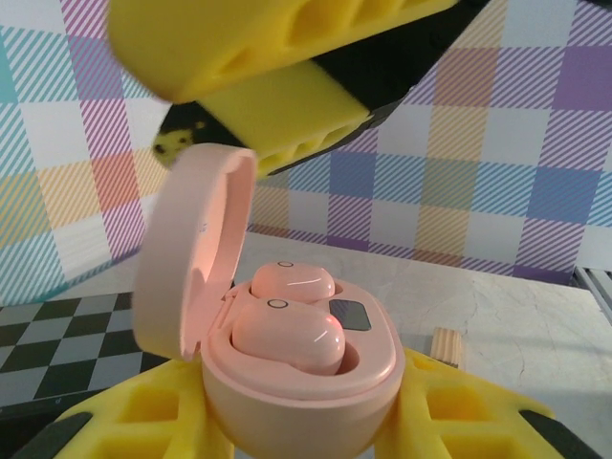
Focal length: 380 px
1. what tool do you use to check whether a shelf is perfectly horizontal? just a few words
a spirit level
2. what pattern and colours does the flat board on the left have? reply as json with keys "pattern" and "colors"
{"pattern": "checkered", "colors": ["dark green", "white"]}
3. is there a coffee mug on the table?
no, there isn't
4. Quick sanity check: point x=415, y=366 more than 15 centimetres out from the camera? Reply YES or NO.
NO
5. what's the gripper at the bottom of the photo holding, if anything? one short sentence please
it's holding an open pink earbud case.
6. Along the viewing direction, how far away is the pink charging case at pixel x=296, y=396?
5.7 centimetres
